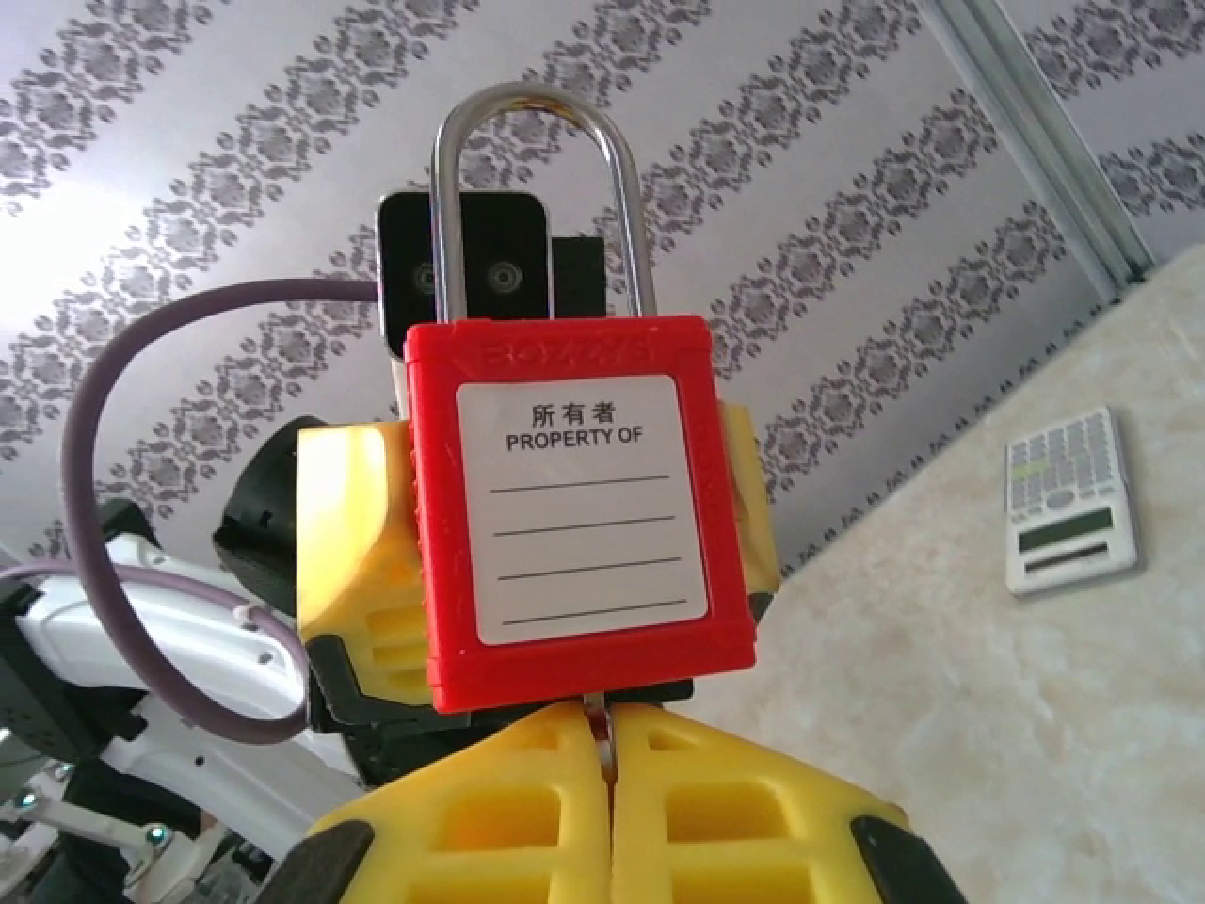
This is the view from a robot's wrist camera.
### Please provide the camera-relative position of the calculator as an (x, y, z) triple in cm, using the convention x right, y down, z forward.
32.5, 2.9, 50.8

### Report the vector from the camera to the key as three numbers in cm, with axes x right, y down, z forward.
0.0, 3.0, 8.3

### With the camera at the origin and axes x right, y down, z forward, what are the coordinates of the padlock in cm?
-0.3, 0.6, 8.6

